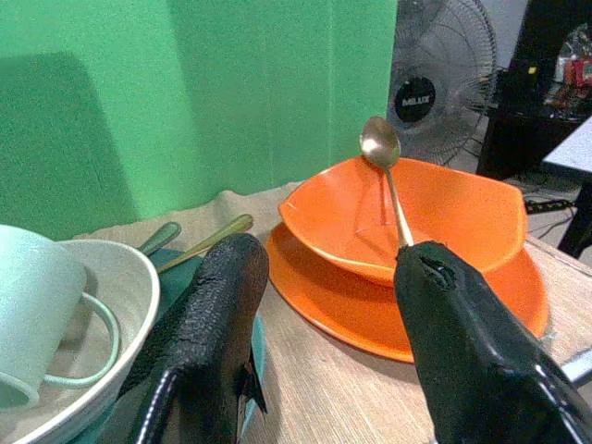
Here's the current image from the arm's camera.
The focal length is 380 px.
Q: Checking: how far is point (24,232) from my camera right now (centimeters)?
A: ~20.0 cm
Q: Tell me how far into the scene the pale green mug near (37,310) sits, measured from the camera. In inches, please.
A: ~7.6 in
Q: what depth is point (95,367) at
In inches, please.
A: ~8.6 in
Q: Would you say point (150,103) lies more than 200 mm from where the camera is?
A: Yes
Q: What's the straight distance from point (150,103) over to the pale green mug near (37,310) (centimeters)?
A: ~21.7 cm
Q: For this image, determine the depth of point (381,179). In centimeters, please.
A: ~35.4 cm
